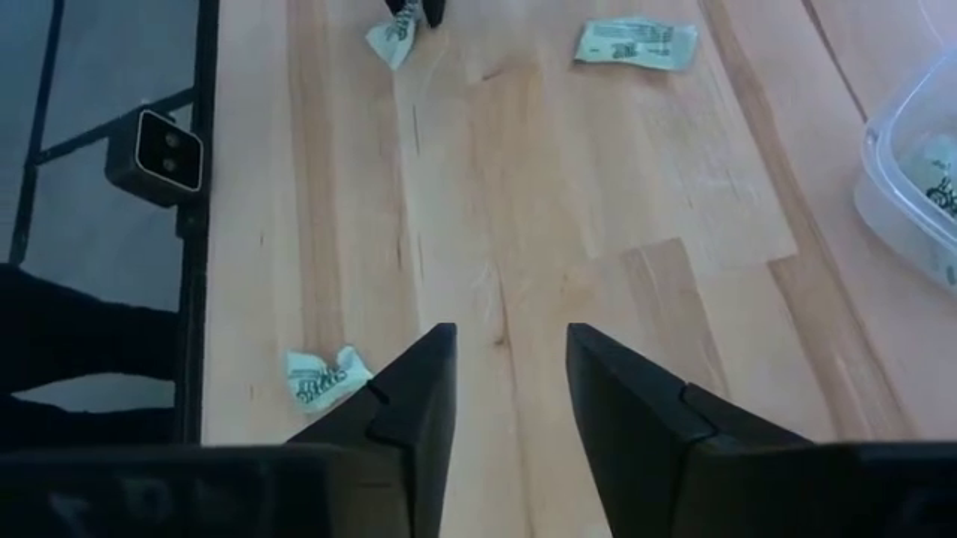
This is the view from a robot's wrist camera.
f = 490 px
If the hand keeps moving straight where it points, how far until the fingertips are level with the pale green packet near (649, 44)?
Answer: about 18.2 cm
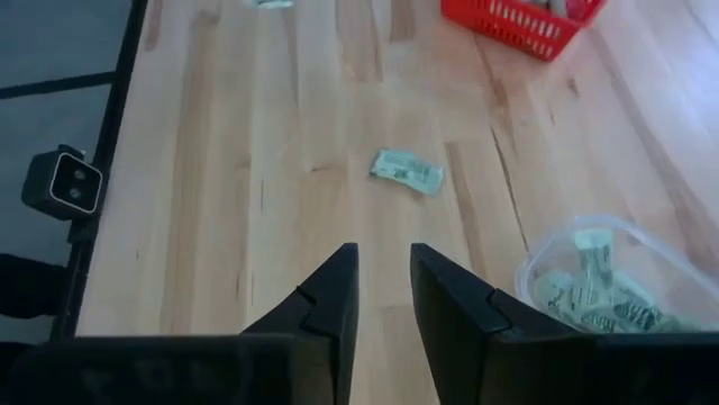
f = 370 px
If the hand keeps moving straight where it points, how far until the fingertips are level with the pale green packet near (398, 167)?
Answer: about 21.1 cm
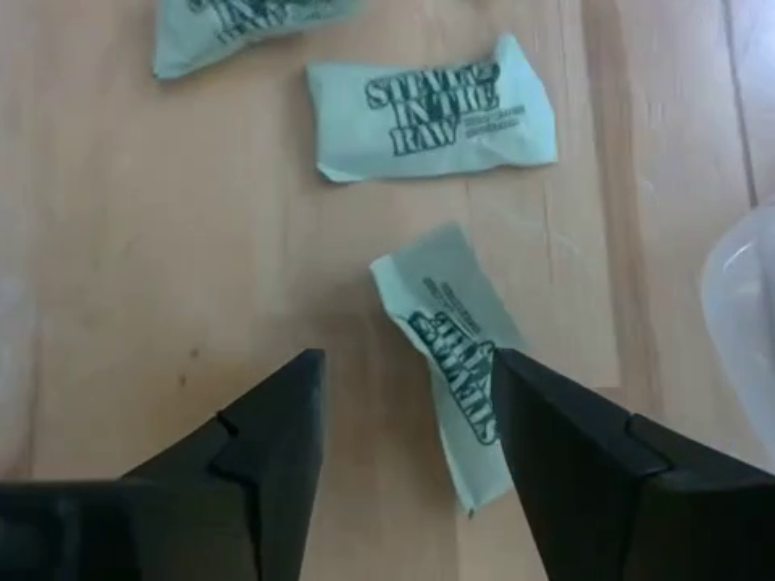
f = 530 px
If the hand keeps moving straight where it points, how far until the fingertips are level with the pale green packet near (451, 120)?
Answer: about 3.4 cm
